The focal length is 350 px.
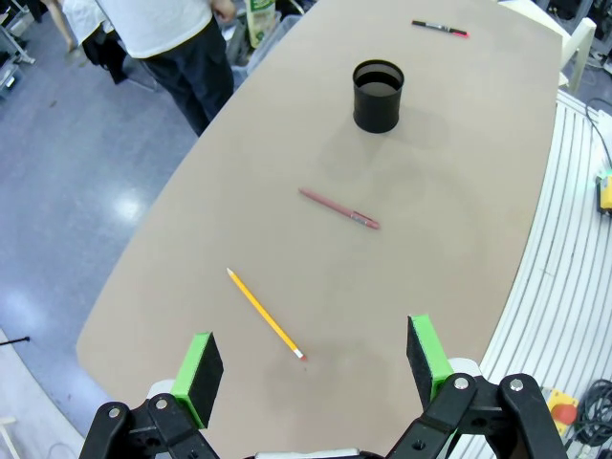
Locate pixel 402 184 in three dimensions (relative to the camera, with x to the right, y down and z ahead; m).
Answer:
(0.150, -0.087, 0.545)

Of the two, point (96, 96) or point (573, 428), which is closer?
point (573, 428)

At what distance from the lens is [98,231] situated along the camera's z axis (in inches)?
67.91

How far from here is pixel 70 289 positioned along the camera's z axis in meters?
1.649

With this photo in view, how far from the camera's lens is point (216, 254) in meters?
0.550

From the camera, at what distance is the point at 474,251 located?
49.6cm

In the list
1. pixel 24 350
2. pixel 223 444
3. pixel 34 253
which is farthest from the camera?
pixel 34 253

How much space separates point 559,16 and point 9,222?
4367mm

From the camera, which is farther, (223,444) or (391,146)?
(391,146)

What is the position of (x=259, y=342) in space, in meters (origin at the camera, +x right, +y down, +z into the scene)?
(-0.074, 0.156, 0.497)

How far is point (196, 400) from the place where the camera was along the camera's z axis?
10.8cm

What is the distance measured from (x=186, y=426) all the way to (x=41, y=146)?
9.626 feet

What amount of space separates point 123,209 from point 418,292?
1743 mm

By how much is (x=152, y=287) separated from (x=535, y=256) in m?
0.732

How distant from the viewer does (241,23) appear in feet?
5.559

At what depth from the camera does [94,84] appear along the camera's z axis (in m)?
2.148

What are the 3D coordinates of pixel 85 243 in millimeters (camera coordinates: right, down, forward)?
(-1293, 31, 1717)

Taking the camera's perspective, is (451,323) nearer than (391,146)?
Yes

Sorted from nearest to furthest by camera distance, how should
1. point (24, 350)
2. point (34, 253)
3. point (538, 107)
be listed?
1. point (538, 107)
2. point (24, 350)
3. point (34, 253)

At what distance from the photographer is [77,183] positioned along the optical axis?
186.4cm

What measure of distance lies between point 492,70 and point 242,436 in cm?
82.2

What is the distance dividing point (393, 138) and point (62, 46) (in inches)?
146.95

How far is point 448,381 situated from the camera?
0.309ft
